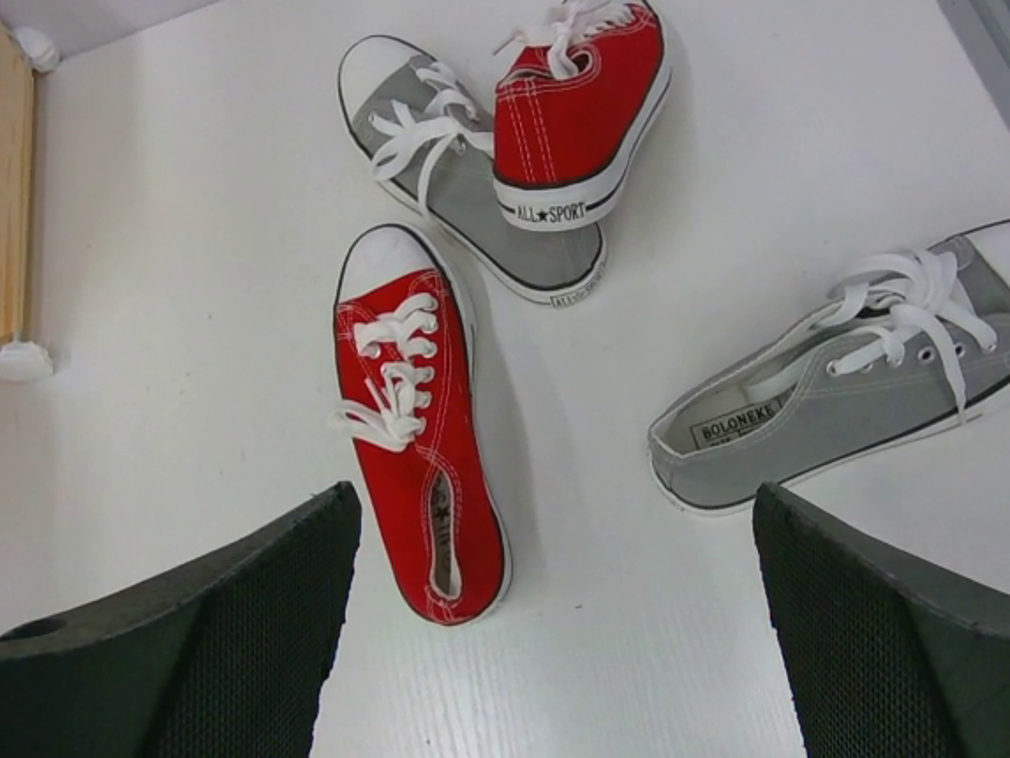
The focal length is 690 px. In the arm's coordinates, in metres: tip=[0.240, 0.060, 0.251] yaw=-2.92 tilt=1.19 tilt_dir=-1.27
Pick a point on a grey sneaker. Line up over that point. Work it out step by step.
Grey sneaker: at (425, 136)
Going straight down, the gripper lands at: (650, 578)
Gap right in the image ≈ -0.116 m
Gap up in the image ≈ 0.258 m
Image right, in the arm's axes = (cos(yaw), sin(yaw)) = (cos(-2.92), sin(-2.92)) = (-0.976, -0.220)
Image up, in the arm's axes = (-sin(yaw), cos(yaw)) = (0.220, -0.976)
Move = gap right × image right + gap up × image up = -0.116 × (-0.976, -0.220) + 0.258 × (0.220, -0.976) = (0.170, -0.226) m
New position = tip + move = (0.240, 0.060) + (0.170, -0.226) = (0.410, -0.166) m
Length of the move = √(0.170² + (-0.226)²) = 0.283 m
Already lined up (within 0.02 m)? 0.283 ≥ 0.02, so no
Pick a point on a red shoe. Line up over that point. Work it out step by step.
Red shoe: at (406, 318)
Going straight down, the gripper lands at: (650, 578)
Gap right in the image ≈ -0.129 m
Gap up in the image ≈ 0.146 m
Image right, in the arm's axes = (cos(yaw), sin(yaw)) = (cos(-2.92), sin(-2.92)) = (-0.976, -0.220)
Image up, in the arm's axes = (-sin(yaw), cos(yaw)) = (0.220, -0.976)
Move = gap right × image right + gap up × image up = -0.129 × (-0.976, -0.220) + 0.146 × (0.220, -0.976) = (0.158, -0.114) m
New position = tip + move = (0.240, 0.060) + (0.158, -0.114) = (0.398, -0.054) m
Length of the move = √(0.158² + (-0.114)²) = 0.195 m
Already lined up (within 0.02 m)? 0.195 ≥ 0.02, so no
